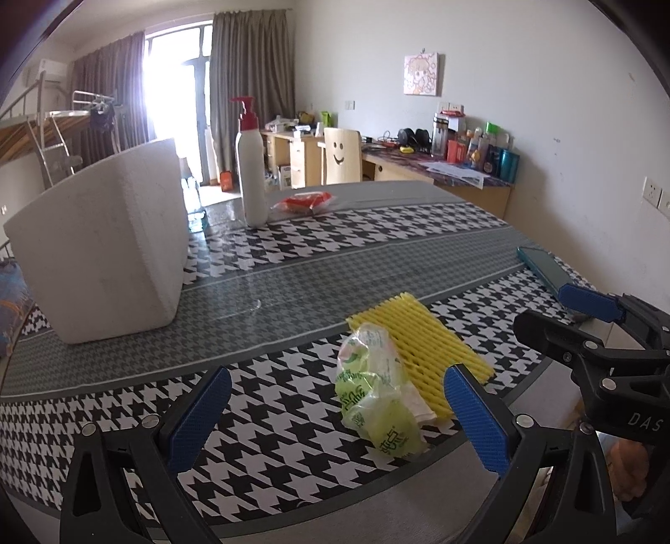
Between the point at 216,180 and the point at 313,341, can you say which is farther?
the point at 216,180

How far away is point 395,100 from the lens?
4.503 ft

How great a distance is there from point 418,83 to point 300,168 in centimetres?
105.5

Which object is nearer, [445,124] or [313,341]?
[313,341]

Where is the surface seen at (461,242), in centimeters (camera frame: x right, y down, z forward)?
(18.8, -7.5, 35.4)

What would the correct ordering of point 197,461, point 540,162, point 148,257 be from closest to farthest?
1. point 197,461
2. point 148,257
3. point 540,162

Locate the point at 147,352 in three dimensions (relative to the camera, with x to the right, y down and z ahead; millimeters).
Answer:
(-167, 53, 179)

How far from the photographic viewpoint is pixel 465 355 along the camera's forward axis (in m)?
0.18

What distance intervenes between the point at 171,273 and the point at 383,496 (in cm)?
25.7

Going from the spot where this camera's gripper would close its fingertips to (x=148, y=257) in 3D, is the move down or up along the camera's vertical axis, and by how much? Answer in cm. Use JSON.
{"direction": "up", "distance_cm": 6.2}

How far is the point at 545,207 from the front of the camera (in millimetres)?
799

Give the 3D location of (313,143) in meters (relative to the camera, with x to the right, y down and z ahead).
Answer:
(-0.168, -1.035, 1.593)

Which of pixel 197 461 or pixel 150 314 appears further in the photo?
pixel 150 314

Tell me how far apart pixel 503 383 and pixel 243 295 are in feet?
0.82

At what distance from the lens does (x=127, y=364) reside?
16.5 centimetres

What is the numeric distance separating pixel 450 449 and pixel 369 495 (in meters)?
0.06

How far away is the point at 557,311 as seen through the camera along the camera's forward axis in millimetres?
235

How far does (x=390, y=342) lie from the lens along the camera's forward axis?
16.8 centimetres

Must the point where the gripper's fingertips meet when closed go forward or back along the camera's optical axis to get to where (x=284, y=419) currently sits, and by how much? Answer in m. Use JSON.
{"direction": "forward", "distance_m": 0.019}

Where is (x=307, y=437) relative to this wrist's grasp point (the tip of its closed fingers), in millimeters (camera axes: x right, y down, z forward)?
(-18, 56, 10)

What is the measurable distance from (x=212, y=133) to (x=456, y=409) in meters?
3.79

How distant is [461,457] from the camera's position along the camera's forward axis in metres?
0.12

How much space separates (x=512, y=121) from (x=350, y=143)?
77.8cm

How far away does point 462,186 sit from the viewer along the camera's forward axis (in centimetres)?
70.0

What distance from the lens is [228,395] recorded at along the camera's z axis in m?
0.10

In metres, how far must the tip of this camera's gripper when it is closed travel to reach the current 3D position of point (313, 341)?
0.07

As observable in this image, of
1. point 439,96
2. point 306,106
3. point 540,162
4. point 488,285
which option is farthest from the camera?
point 306,106
